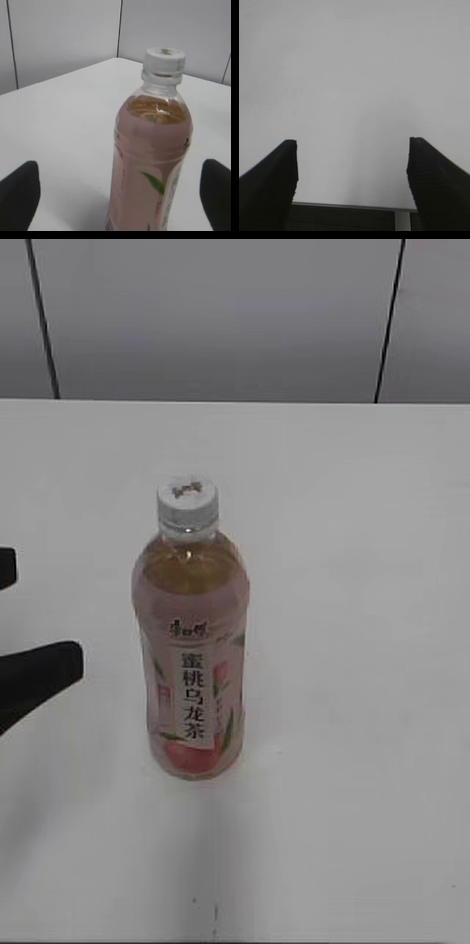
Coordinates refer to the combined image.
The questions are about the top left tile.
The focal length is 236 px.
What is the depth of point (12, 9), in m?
0.584
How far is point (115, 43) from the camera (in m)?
0.898
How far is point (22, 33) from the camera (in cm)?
62.6
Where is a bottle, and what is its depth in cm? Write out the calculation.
Location: (151, 159)
Edge pixels: (114, 137), (190, 143)
Size in the image = sqrt((190 - 114)^2 + (143 - 137)^2) = 76 px
Actual size ≈ 6.2 cm
Distance = focal length * actual size / size in the image = 236 * 6.2 / 76 = 19.3 cm
